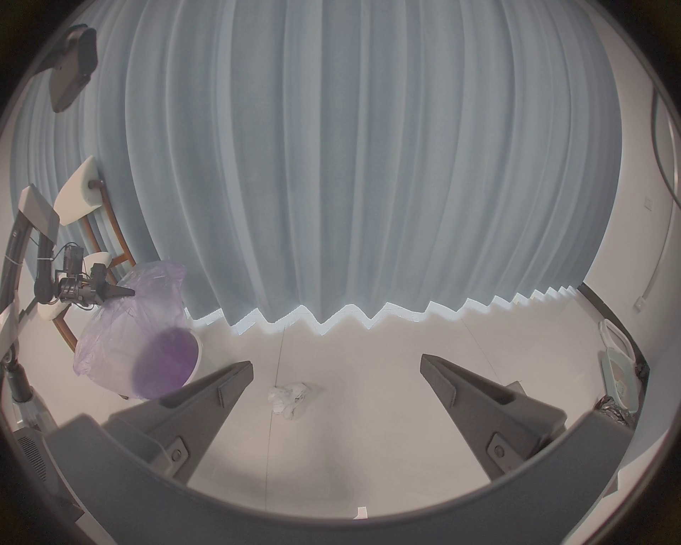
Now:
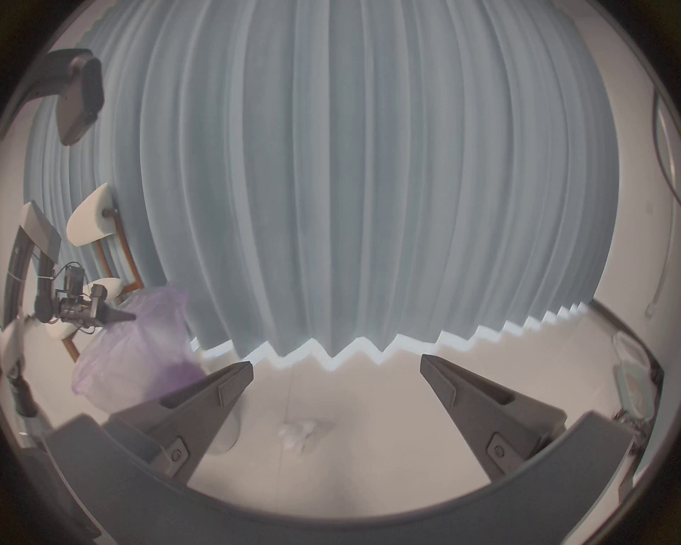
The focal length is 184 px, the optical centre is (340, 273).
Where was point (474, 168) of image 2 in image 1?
[471, 136]
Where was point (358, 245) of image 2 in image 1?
[349, 206]
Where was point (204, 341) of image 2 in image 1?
[195, 310]
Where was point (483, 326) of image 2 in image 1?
[472, 298]
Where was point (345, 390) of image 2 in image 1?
[335, 354]
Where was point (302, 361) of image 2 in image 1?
[292, 326]
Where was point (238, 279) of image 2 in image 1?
[227, 243]
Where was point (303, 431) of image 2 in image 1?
[292, 395]
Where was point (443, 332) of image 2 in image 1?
[432, 302]
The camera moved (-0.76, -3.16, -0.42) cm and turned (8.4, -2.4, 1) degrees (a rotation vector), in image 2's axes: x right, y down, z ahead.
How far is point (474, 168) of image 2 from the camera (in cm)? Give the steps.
Match in image 1: (471, 136)
Lens distortion: too large to triangulate
Depth ≈ 40.4 cm
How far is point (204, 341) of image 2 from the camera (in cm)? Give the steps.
Match in image 1: (195, 310)
Lens distortion: too large to triangulate
Depth ≈ 67.1 cm
